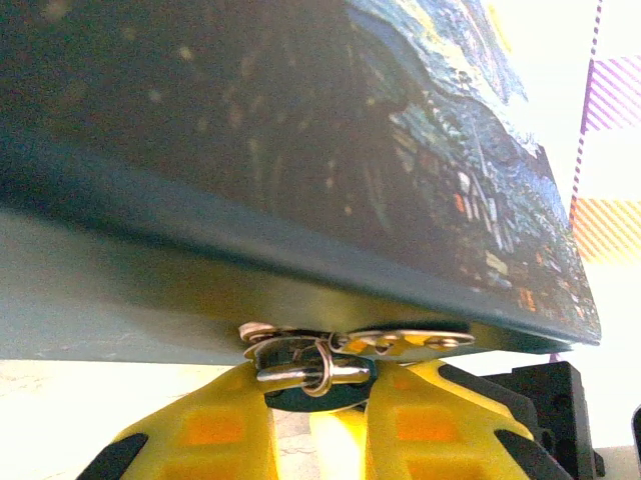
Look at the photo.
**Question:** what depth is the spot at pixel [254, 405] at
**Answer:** about 7.2 cm

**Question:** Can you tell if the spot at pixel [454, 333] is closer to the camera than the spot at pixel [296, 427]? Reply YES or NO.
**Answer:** YES

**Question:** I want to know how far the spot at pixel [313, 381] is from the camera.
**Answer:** about 7.7 cm

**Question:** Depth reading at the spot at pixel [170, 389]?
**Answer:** about 15.3 cm

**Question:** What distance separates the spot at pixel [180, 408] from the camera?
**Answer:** about 7.1 cm

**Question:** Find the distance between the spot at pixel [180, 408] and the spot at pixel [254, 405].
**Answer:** about 1.3 cm

